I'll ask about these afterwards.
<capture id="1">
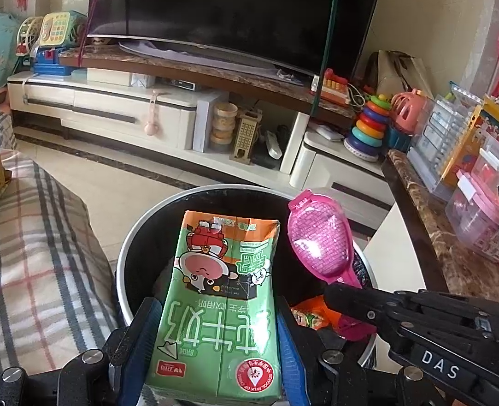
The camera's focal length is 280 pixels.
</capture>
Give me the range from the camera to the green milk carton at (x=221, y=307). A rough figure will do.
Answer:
104 mm or so.
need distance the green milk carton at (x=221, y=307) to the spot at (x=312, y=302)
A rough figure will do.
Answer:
About 156 mm, straight-line.
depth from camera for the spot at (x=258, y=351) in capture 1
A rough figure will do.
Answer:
92 mm.
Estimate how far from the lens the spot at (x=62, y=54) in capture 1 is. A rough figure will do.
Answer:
987 mm.
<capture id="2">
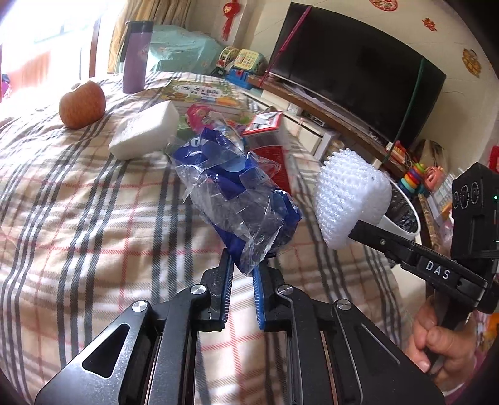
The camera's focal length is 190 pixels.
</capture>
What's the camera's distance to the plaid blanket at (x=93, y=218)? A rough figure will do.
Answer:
Close to 139 mm.
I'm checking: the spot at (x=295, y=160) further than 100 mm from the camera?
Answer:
yes
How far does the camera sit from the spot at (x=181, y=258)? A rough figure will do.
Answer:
Depth: 144 mm.
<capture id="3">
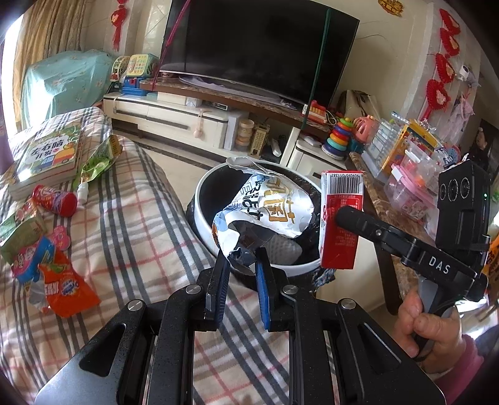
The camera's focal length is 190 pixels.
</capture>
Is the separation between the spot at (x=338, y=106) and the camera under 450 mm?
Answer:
no
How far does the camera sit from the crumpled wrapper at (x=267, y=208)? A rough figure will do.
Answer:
Looks like 101 mm.
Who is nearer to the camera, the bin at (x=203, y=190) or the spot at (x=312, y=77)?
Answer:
The bin at (x=203, y=190) is nearer the lens.
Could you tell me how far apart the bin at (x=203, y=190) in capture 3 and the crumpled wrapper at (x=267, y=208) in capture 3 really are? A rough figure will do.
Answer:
My estimate is 165 mm.
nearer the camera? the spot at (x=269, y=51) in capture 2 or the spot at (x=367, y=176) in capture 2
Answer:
Going with the spot at (x=367, y=176) in capture 2.
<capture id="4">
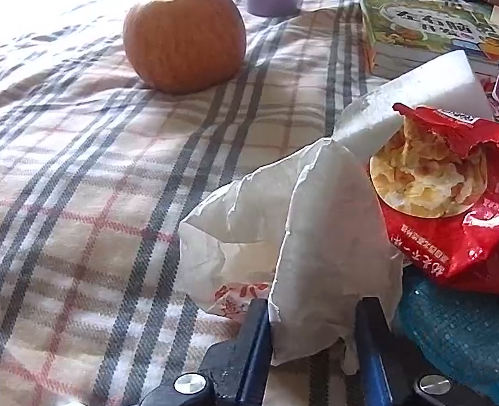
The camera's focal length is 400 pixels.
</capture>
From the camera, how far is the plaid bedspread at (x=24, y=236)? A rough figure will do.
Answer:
177 mm or so.
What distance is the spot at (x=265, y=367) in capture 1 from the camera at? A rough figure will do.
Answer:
Maybe 88 mm.
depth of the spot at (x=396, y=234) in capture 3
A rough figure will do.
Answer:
It's about 103 mm away.
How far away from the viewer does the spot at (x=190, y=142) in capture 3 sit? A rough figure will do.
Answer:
It's about 1176 mm away.
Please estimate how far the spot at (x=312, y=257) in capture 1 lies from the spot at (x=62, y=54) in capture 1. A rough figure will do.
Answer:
Looks like 1414 mm.
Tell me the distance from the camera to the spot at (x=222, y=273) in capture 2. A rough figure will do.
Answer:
It's 91 mm away.
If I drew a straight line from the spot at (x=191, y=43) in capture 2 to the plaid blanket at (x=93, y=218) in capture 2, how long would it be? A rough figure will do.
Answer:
That's roughly 1908 mm.
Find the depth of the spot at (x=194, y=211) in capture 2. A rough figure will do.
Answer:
Close to 174 mm.
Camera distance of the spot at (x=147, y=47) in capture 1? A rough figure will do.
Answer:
I'd estimate 1065 mm.
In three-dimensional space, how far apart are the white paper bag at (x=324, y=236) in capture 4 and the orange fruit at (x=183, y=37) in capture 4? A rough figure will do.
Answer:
Straight line: 211 mm.
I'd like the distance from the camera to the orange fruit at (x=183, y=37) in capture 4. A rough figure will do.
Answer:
I'd say 261 mm.
